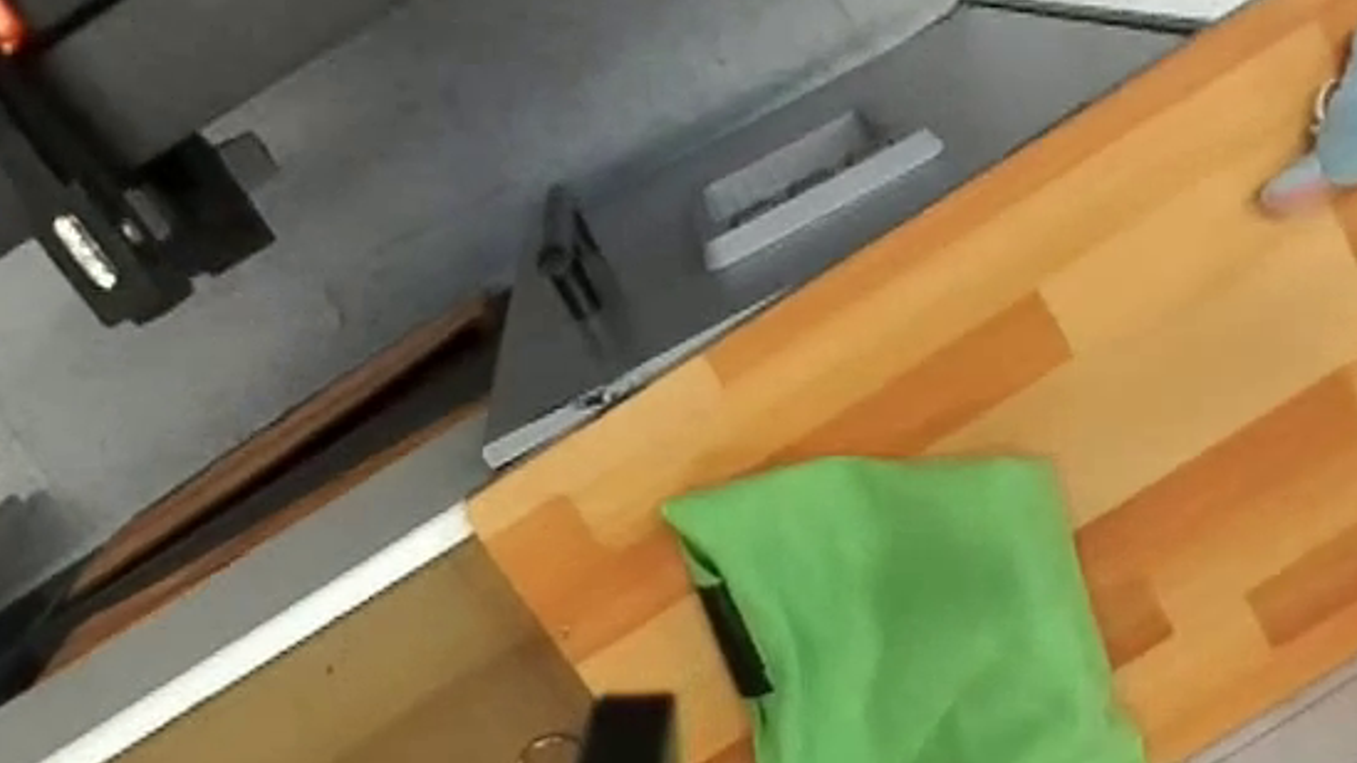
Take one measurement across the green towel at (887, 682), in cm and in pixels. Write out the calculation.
Actual span ≈ 13.7 cm
Edges: (756, 725), (1093, 616)
Span in pixels = √((1093 − 756)² + (725 − 616)²) = 354 px
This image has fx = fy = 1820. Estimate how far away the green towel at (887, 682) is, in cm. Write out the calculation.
Depth = focal length × actual span ÷ span in pixels = 1820 × 13.7 ÷ 354 = 70.4 cm
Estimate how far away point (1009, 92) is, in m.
0.79
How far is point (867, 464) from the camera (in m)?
0.68
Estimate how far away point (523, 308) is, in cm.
90.8
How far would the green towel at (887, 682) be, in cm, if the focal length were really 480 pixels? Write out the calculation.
Depth = focal length × actual span ÷ span in pixels = 480 × 13.7 ÷ 354 = 18.6 cm
